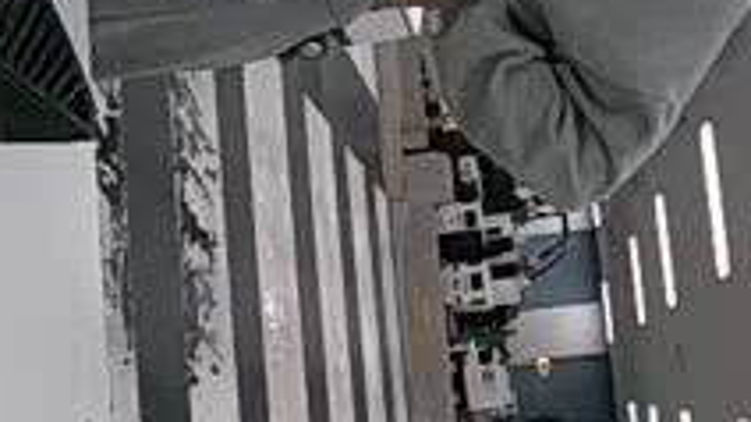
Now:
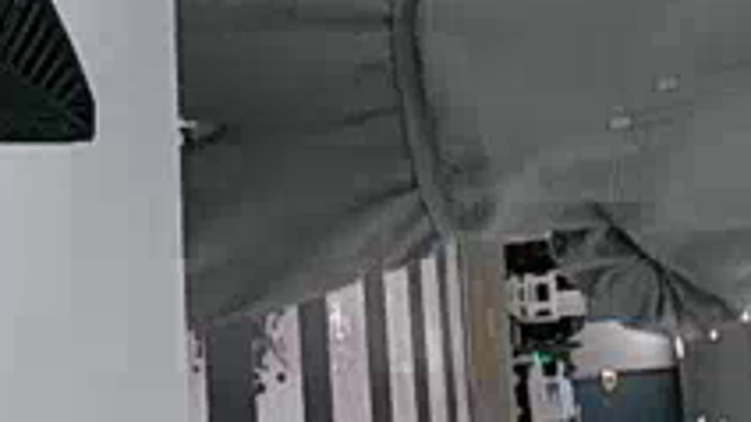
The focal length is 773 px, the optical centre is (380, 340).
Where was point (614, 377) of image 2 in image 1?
[548, 364]
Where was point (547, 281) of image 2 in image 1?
[481, 271]
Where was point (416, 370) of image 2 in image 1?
[352, 361]
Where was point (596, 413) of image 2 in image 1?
[532, 399]
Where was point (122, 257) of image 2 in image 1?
[35, 242]
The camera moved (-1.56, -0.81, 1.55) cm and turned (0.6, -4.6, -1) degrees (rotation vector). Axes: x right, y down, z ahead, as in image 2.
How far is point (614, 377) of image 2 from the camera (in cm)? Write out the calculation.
Same point in image 1: (548, 364)
Lens distortion: small
With the camera's turn undone = (548, 364) rotated by (-0.6, 4.6, 1) degrees = (614, 376)
Disparity in y = 376 - 377 = -1 px, too small to triangulate
Depth ~ 1299.1 cm
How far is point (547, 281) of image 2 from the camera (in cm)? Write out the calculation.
Same point in image 1: (481, 271)
Lens distortion: small
With the camera's turn undone = (481, 271) rotated by (-0.6, 4.6, 1) degrees = (546, 281)
Disparity in x = 546 - 547 = -1 px, too small to triangulate
Depth ~ 898.4 cm
